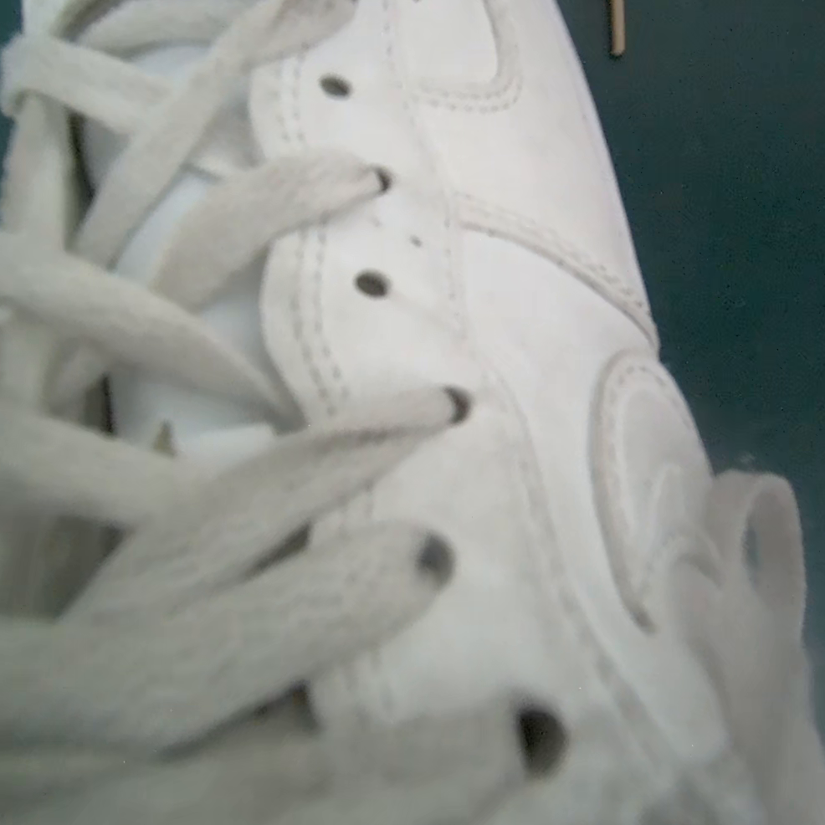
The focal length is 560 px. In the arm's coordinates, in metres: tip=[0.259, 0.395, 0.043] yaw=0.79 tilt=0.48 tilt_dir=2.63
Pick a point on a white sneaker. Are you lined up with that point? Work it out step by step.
White sneaker: at (339, 279)
Where the gripper would land: (467, 565)
Gap right in the image ≈ -0.010 m
Gap up in the image ≈ 0.056 m
Image right, in the arm's axes = (cos(yaw), sin(yaw)) = (cos(0.79), sin(0.79)) = (0.704, 0.710)
Image up, in the arm's axes = (-sin(yaw), cos(yaw)) = (-0.710, 0.704)
Move = gap right * image right + gap up * image up = -0.010 * (0.704, 0.710) + 0.056 * (-0.710, 0.704) = (-0.047, 0.032) m
Target = tip + move = (0.259, 0.395) + (-0.047, 0.032) = (0.212, 0.427) m
Length of the move = sqrt((-0.047)^2 + 0.032^2) = 0.057 m
Lined up (within 0.02 m)? 0.057 >= 0.02, so no
